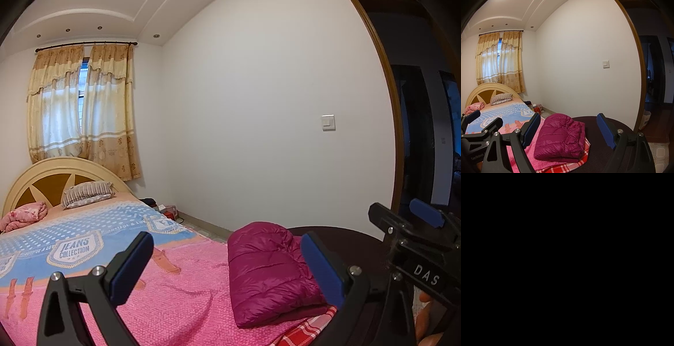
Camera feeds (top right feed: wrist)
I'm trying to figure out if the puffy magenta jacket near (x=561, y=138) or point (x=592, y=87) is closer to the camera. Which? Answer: The puffy magenta jacket near (x=561, y=138)
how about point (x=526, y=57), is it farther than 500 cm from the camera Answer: No
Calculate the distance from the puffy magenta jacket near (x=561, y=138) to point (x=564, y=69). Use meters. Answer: 1.308 m
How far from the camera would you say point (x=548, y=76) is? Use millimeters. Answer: 1889 mm
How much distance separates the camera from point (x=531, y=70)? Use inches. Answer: 88.2 in
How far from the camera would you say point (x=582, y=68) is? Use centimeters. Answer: 119.9 cm
